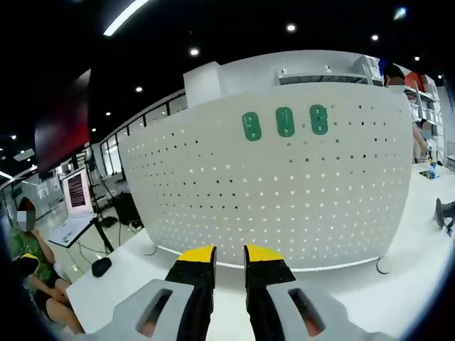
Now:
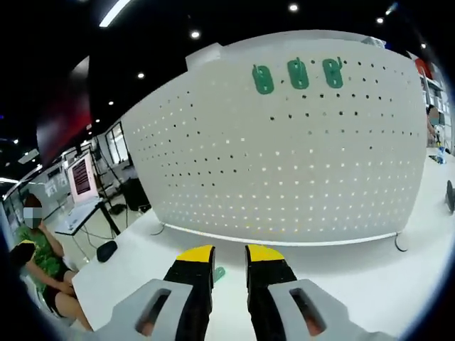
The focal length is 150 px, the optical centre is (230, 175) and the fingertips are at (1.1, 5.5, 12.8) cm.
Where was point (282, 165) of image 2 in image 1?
[266, 203]
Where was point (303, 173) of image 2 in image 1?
[284, 212]
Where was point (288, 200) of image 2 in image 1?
[271, 234]
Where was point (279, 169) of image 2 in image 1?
[263, 208]
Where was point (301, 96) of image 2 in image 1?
[286, 144]
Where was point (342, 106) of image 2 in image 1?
[325, 152]
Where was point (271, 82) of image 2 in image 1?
[259, 130]
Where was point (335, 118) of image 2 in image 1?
[319, 164]
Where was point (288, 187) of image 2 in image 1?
[271, 223]
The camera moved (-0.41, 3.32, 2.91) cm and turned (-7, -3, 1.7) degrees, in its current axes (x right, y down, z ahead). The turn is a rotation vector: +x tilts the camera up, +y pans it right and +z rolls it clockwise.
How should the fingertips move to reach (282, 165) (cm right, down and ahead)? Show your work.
Same point in image 1: (266, 203)
Lens distortion: too large to triangulate
Depth by eye ≈ 22.0 cm
Right of the camera ≈ 8.0 cm
Down from the camera ≈ -1.6 cm
Offset = (right, down, depth) - fingertips = (8.0, -1.6, 22.0) - (1.1, 5.5, 12.8) = (6.9, -7.1, 9.2) cm
Between the fingers? no
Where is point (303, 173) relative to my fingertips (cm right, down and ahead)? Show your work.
Same point in image 1: (284, 212)
Lens distortion: too large to triangulate
Depth by eye ≈ 21.2 cm
Right of the camera ≈ 11.2 cm
Down from the camera ≈ -0.3 cm
Offset = (right, down, depth) - fingertips = (11.2, -0.3, 21.2) - (1.1, 5.5, 12.8) = (10.1, -5.8, 8.4) cm
Between the fingers? no
